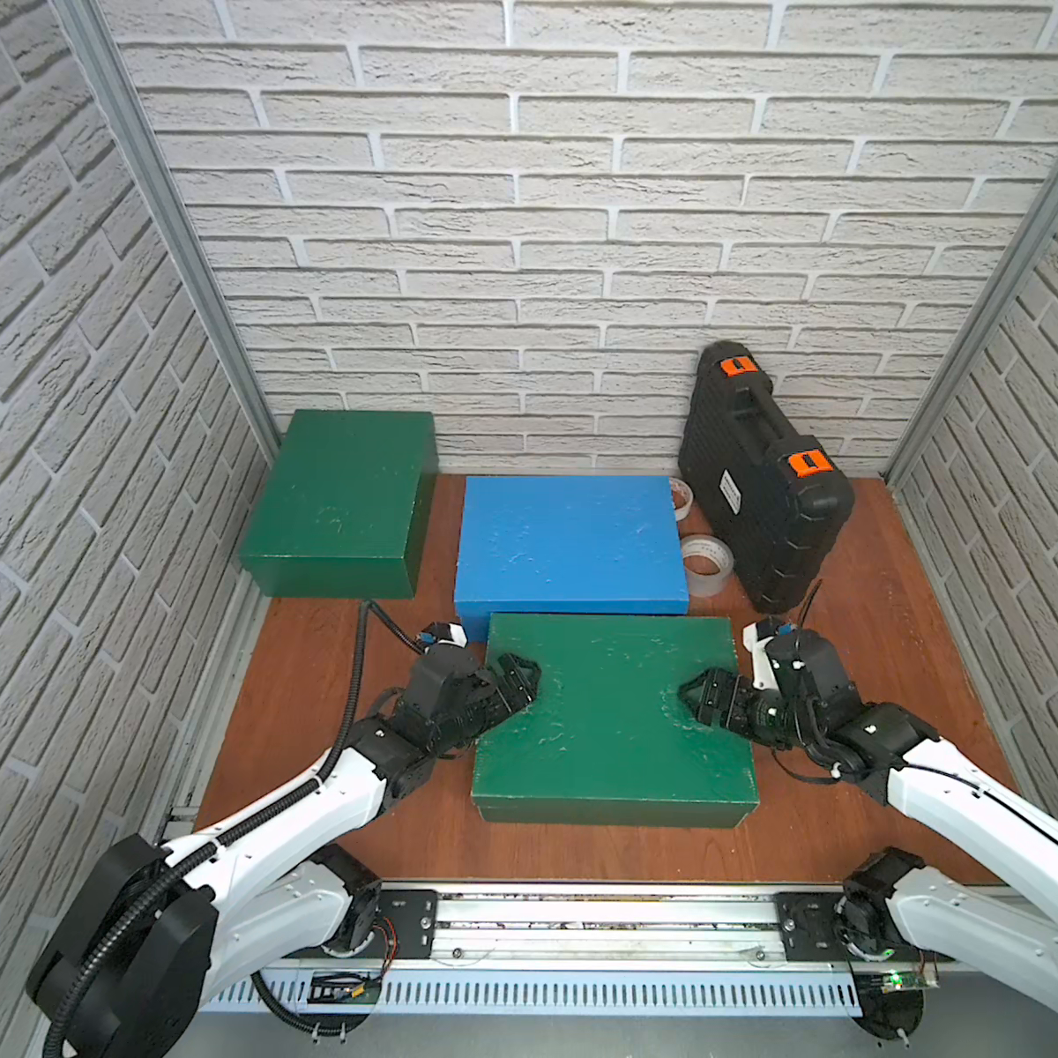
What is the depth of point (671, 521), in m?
1.02
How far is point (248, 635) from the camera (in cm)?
103.1
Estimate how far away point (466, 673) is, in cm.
65.8
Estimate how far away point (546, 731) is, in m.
0.79
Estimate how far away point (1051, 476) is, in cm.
87.4
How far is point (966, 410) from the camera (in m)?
1.07
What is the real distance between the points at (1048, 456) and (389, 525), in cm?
95.2
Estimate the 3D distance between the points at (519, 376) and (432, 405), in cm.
16.9
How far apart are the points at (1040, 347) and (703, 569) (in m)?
0.57
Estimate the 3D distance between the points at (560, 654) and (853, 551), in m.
0.59
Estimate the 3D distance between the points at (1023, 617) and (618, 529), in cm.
59.9
